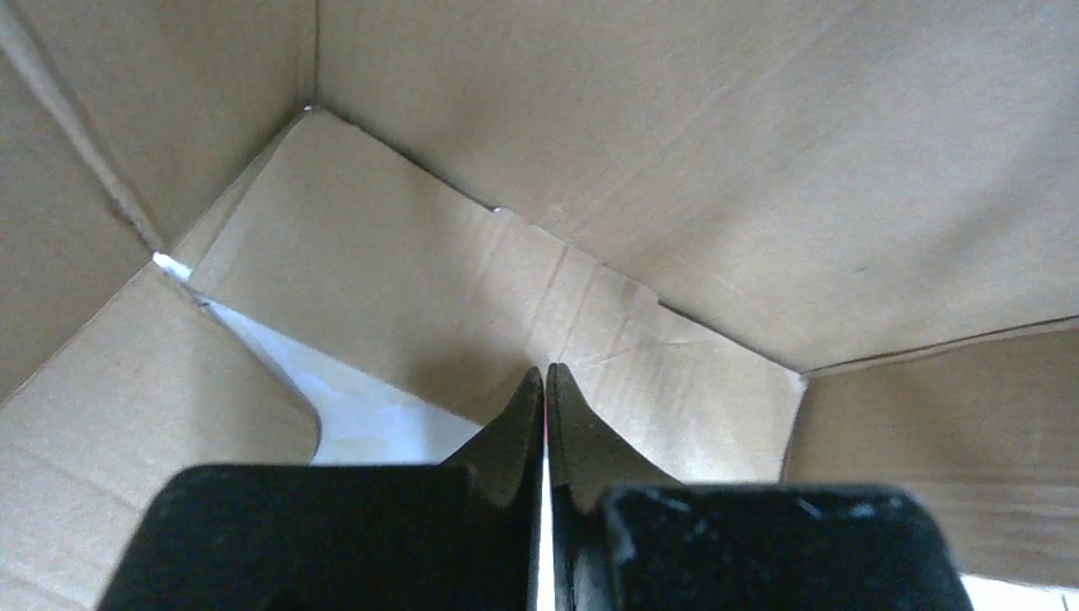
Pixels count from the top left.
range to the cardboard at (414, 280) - 0.157 metres
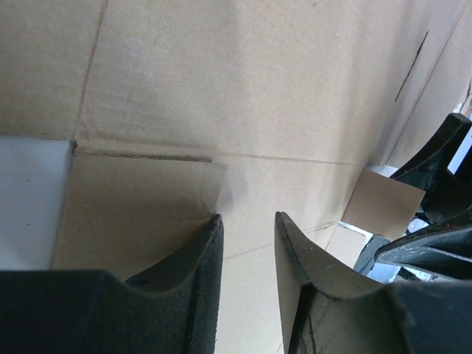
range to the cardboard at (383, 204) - 0.284 metres
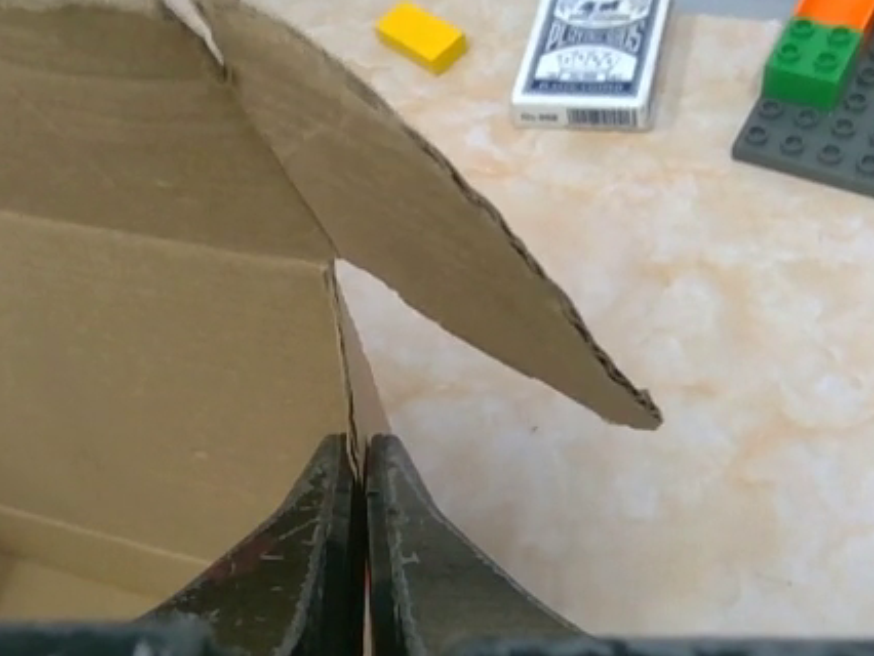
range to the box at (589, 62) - 0.432 metres
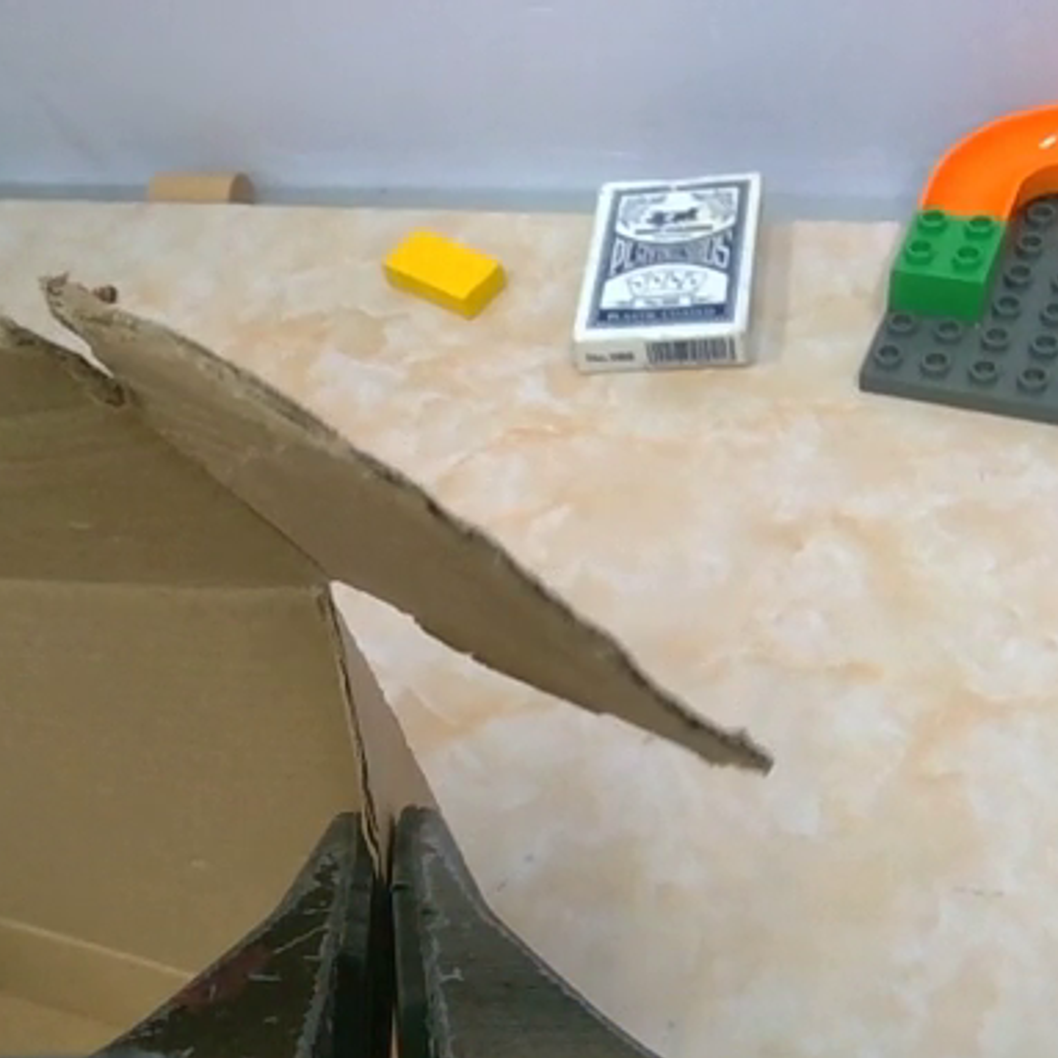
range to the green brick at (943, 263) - 0.416 metres
